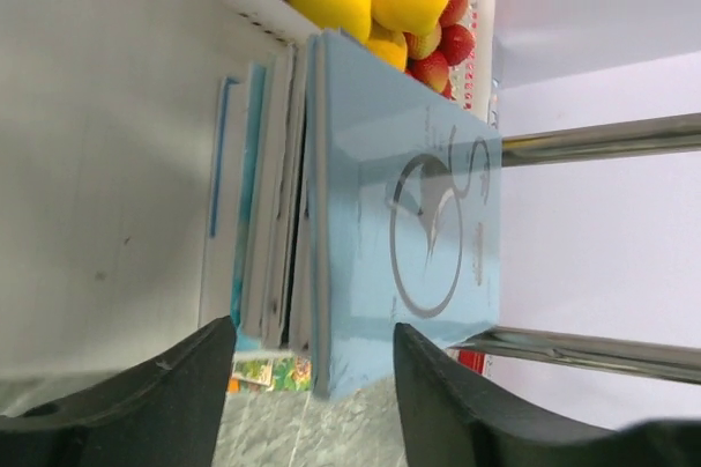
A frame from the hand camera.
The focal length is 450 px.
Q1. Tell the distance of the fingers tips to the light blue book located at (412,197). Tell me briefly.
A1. 11.6 cm.

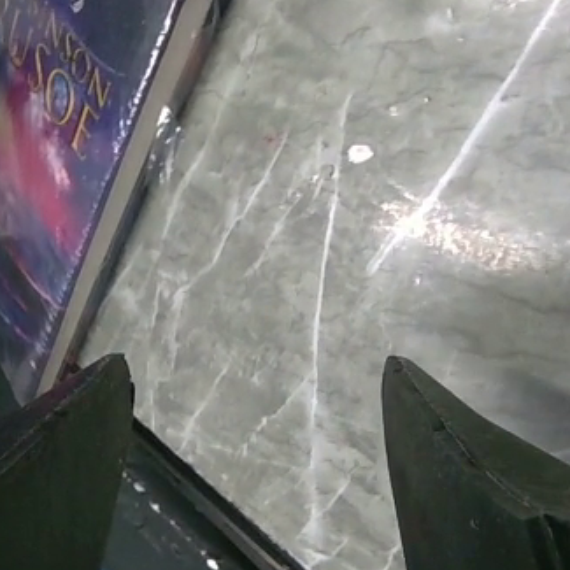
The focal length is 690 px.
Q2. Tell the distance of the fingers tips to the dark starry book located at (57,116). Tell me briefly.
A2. 16.6 cm.

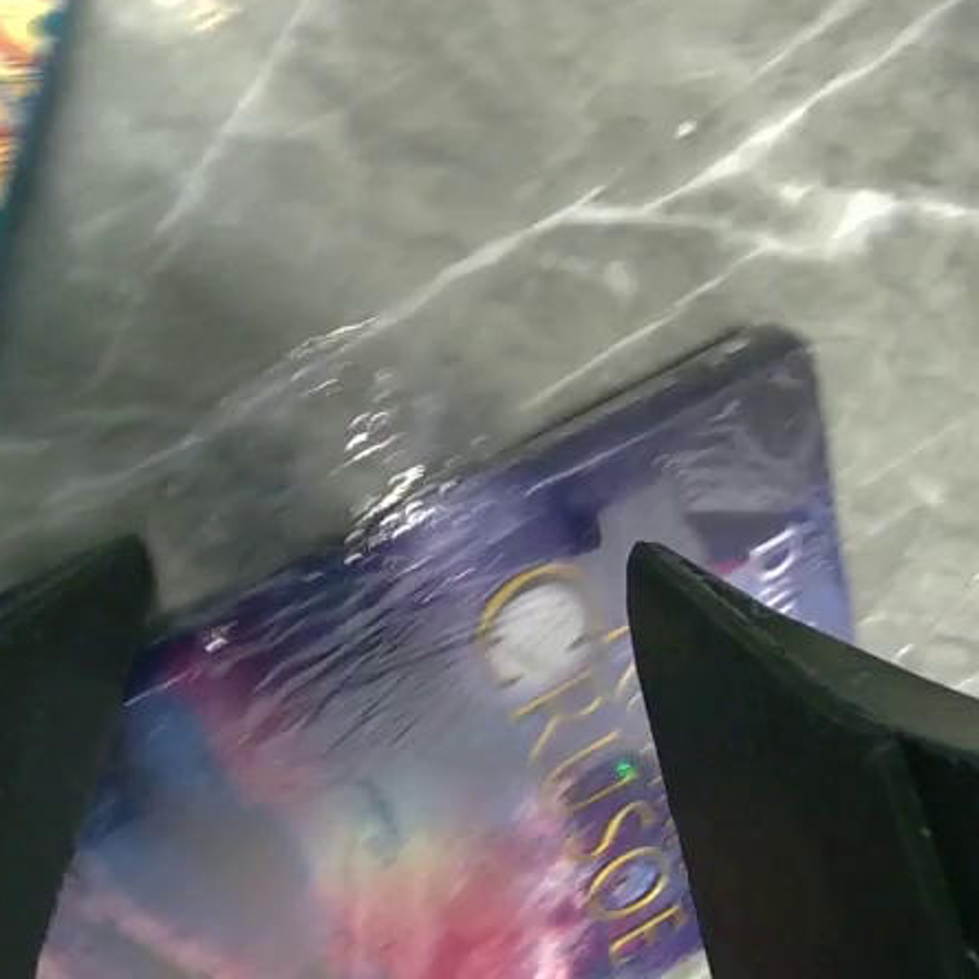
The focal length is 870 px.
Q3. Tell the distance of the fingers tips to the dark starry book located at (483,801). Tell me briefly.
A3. 6.0 cm.

